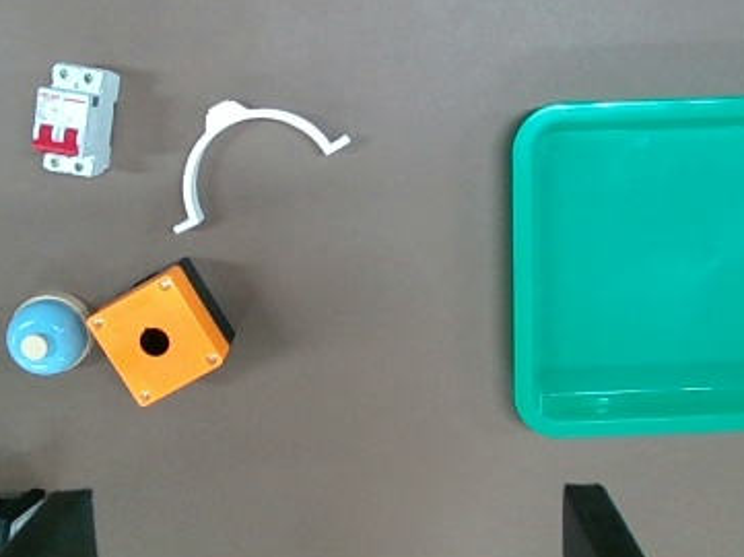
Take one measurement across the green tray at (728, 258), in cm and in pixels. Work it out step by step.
True size ≈ 26.3 cm
Opposite edges: (728, 97), (738, 427)
Apparent size = sqrt((738 - 728)^2 + (427 - 97)^2) = 330 px
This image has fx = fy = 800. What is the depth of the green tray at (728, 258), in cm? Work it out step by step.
Depth = focal length * true size / apparent size = 800 * 26.3 / 330 = 63.8 cm
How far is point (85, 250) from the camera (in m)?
0.631
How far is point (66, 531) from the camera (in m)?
0.136
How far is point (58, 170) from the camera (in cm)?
57.3
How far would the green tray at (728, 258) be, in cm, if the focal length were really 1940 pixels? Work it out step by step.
Depth = focal length * true size / apparent size = 1940 * 26.3 / 330 = 154.6 cm
